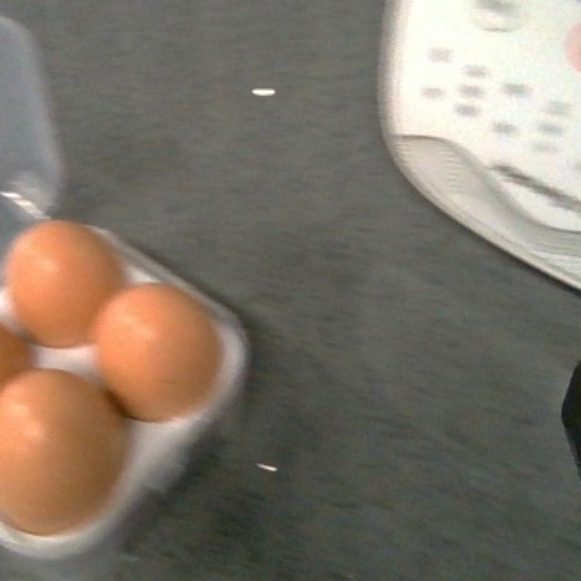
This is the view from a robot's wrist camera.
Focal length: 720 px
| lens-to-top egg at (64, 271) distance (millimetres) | 245 |
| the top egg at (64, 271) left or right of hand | left |
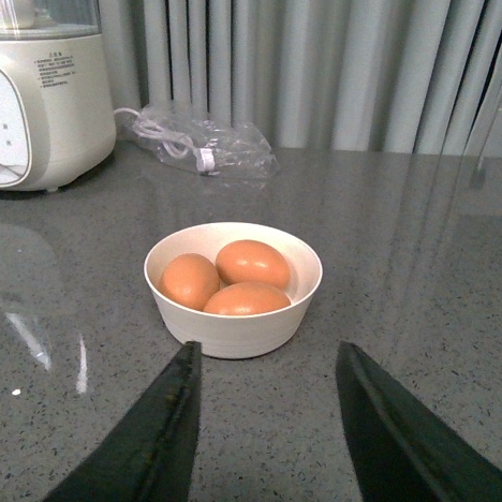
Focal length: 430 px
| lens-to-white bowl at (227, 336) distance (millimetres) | 250 |
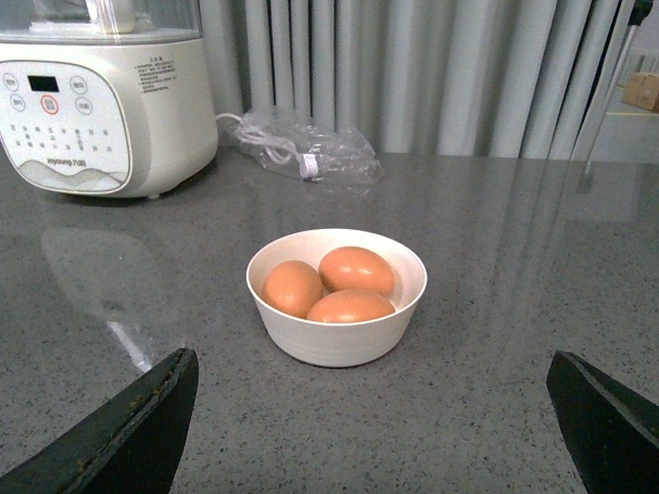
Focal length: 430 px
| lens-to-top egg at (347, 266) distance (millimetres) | 307 |
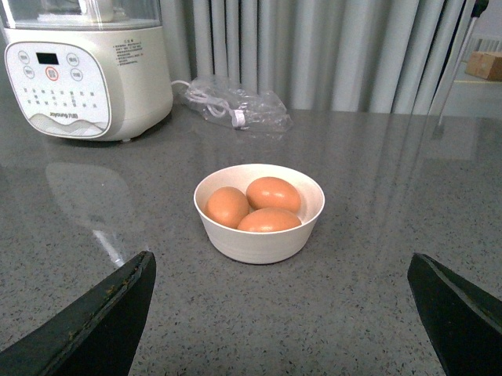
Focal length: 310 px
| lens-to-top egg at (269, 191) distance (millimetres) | 306 |
